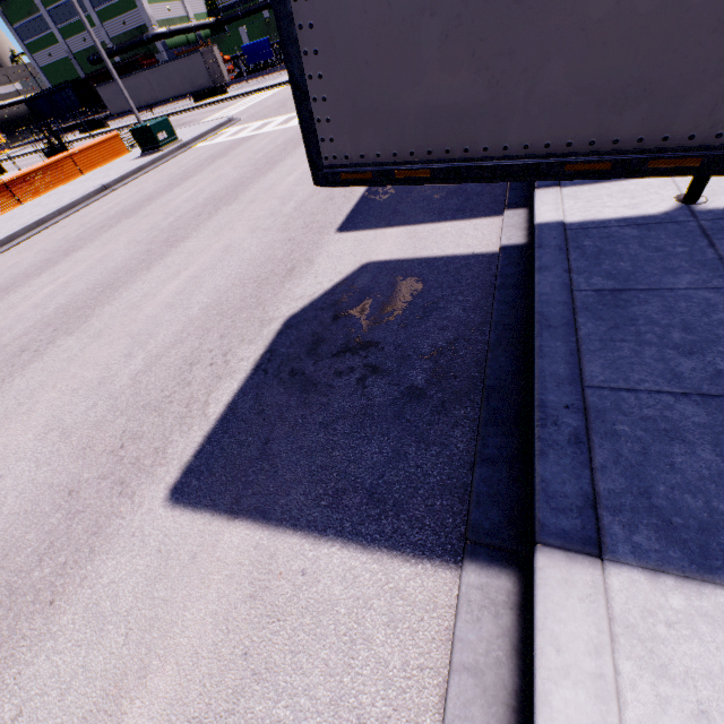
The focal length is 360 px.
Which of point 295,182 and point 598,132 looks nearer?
point 598,132

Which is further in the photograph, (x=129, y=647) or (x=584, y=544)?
(x=129, y=647)

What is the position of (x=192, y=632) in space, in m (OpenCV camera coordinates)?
(-1.13, 1.82, 2.43)

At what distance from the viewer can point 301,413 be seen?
11.8 ft

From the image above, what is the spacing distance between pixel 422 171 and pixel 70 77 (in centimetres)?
8043

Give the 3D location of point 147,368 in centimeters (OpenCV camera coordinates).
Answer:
(-285, 8, 482)

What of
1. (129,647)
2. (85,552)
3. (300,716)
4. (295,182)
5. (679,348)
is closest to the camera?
(300,716)

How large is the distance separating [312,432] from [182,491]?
1.27m

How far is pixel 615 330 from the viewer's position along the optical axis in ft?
10.1

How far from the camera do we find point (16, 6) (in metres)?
49.9

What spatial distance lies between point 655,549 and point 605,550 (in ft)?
0.80

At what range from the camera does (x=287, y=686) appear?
2.11 metres

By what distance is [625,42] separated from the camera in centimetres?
182

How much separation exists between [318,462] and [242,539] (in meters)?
0.82

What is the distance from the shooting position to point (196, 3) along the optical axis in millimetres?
52375

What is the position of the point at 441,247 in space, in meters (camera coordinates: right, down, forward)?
(1.16, -1.67, 5.27)

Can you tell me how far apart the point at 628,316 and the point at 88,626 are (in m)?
4.91

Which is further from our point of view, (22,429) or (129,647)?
(22,429)

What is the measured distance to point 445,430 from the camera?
10.1 ft

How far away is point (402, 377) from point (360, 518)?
144 cm

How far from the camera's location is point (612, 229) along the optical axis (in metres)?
4.14

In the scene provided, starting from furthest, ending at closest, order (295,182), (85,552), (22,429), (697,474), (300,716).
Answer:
(295,182) > (22,429) > (85,552) > (697,474) > (300,716)

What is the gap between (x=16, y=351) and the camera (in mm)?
6109
